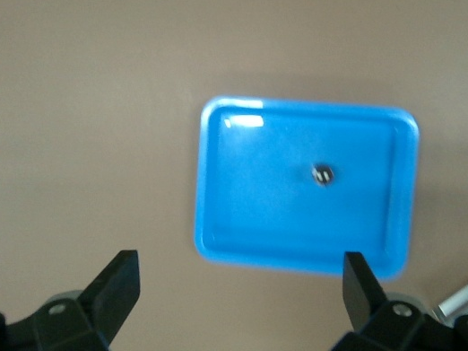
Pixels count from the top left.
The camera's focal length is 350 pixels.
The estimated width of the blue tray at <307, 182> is 337 mm.
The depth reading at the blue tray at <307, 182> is 569 mm.
